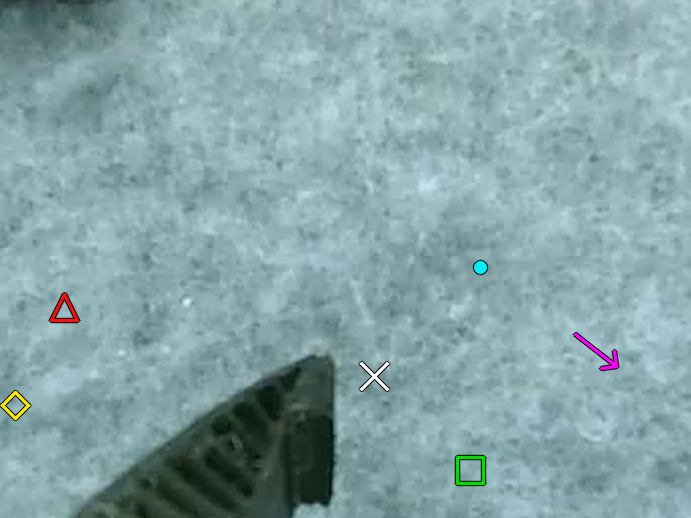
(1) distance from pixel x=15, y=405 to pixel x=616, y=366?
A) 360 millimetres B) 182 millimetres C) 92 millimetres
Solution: C)
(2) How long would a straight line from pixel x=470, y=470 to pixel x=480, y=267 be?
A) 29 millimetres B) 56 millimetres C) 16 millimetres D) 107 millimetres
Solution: A)
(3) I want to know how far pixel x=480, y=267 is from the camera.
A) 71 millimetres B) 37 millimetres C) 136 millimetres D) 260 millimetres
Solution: C)
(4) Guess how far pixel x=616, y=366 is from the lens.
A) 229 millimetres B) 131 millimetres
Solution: B)
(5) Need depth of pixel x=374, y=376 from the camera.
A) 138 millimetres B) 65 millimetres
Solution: A)
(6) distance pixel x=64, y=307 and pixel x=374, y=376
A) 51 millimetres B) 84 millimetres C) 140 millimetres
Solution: A)
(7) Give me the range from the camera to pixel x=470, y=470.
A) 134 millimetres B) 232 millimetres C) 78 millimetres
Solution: A)
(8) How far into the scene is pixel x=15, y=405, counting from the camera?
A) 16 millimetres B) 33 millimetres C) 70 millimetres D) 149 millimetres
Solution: D)
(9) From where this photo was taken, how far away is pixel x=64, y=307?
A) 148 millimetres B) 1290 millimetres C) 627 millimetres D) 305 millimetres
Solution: A)
